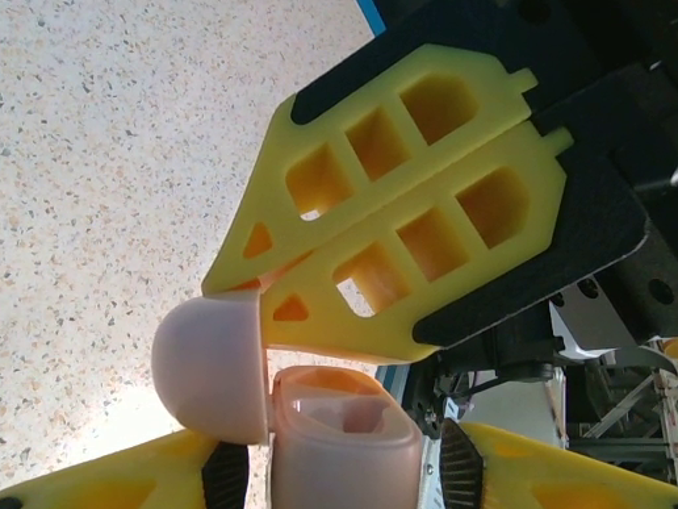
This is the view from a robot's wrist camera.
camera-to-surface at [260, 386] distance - 6.9 cm
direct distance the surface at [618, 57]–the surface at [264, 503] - 31.9 cm
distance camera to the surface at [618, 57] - 8.6 cm
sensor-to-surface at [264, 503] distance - 32.3 cm
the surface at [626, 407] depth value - 357.4 cm
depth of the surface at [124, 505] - 7.0 cm
